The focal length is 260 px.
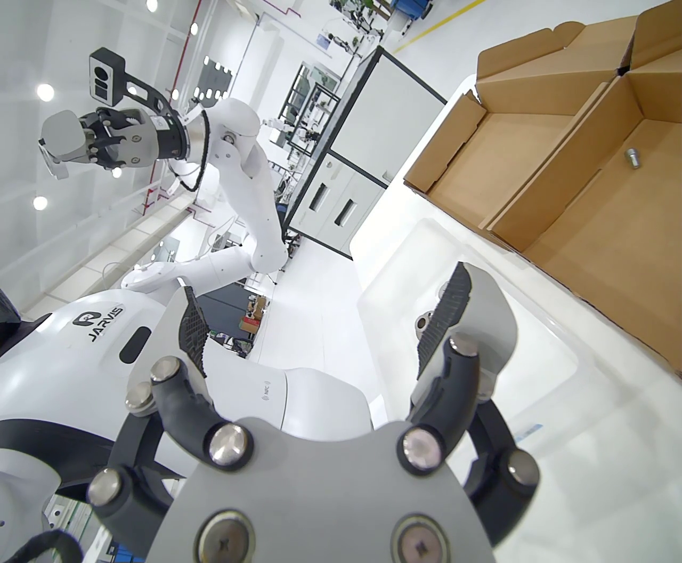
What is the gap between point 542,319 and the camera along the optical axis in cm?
27.3

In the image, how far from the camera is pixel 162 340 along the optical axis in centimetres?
9.0

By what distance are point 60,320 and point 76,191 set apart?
19.438 ft

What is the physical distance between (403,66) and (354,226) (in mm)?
599

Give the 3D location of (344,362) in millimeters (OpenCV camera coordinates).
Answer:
(143, 748, 2111)

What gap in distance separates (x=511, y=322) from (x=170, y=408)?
0.10m

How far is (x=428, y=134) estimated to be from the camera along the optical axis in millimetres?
710

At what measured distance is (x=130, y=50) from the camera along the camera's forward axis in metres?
4.04

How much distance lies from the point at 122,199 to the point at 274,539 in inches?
282.50

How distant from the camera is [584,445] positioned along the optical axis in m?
0.20

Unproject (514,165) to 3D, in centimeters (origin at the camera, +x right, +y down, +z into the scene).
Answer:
(30.9, -17.5, 39.5)

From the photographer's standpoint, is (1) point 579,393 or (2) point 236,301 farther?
(2) point 236,301

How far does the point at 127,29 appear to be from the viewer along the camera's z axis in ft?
12.41

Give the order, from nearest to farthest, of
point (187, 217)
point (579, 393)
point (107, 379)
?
point (579, 393)
point (107, 379)
point (187, 217)

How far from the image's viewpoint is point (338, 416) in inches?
18.38

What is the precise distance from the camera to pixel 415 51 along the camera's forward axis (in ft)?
11.00

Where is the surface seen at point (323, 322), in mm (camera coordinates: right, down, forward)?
(-48, 564, 2874)

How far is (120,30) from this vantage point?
3687 millimetres

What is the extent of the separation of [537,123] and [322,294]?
9.661ft

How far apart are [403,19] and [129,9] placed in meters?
4.38

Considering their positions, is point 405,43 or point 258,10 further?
point 258,10

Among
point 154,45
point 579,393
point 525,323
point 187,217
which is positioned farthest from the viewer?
point 187,217

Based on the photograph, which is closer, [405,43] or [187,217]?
[405,43]
